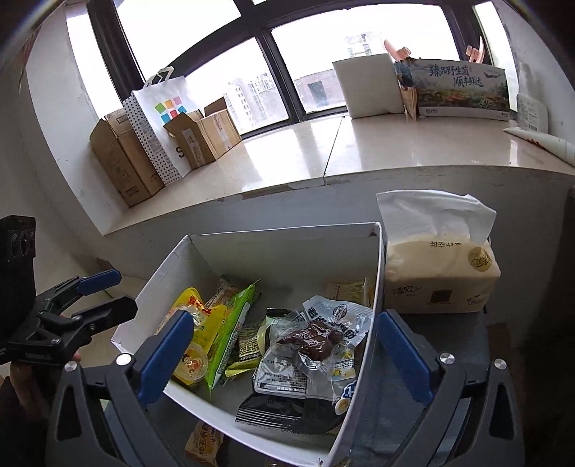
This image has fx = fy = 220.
Q1. dist the spot at (165,289) to the spot at (210,80), in cm?
A1. Roughly 89.1 centimeters in a straight line.

Q2. How long would a straight line from the spot at (118,226) to the spot at (337,65) be, in cm?
A2. ~88.5 centimeters

Q3. Find the distance between the spot at (151,312) and the spot at (267,395). Give it in cm.
A3. My estimate is 22.2 centimeters.

